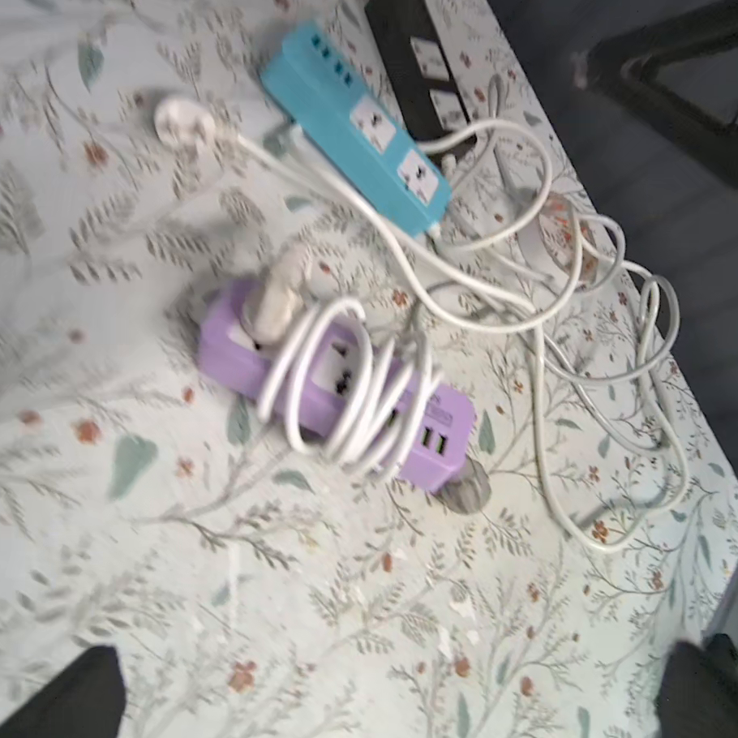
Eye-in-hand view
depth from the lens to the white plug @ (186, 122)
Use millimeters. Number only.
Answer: 329
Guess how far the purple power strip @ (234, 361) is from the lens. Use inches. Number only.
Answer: 11.4
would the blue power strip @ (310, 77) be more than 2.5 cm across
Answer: Yes
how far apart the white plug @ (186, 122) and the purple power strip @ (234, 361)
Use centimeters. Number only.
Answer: 14.7
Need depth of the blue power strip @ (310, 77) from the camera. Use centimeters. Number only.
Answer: 37.2
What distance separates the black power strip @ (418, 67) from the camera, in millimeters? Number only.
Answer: 468
